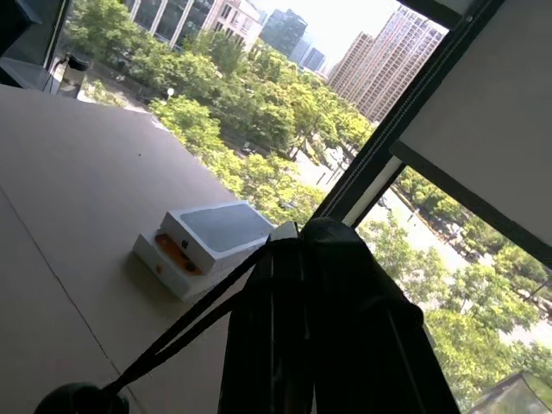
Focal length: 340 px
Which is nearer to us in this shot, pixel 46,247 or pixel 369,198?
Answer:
pixel 46,247
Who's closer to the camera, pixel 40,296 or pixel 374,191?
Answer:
pixel 40,296
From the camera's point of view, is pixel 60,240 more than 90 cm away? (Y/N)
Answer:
N
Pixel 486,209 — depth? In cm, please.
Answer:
59.1
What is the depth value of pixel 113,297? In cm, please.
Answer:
34.8
